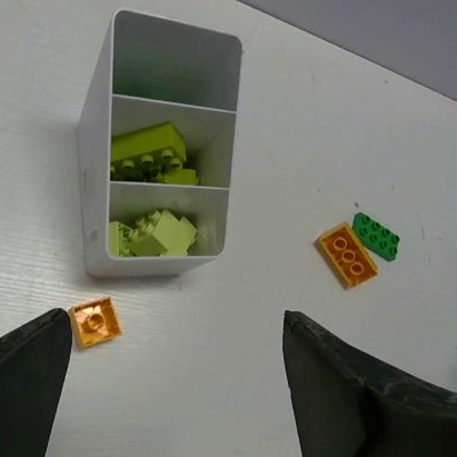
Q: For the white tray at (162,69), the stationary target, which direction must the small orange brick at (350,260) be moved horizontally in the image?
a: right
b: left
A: b: left
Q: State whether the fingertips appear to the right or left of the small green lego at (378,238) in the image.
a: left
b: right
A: a: left
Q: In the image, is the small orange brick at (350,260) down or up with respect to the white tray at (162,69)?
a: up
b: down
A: b: down
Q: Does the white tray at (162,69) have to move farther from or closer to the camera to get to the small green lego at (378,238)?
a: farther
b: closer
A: a: farther
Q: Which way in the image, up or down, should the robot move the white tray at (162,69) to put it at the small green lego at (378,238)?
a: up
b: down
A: b: down
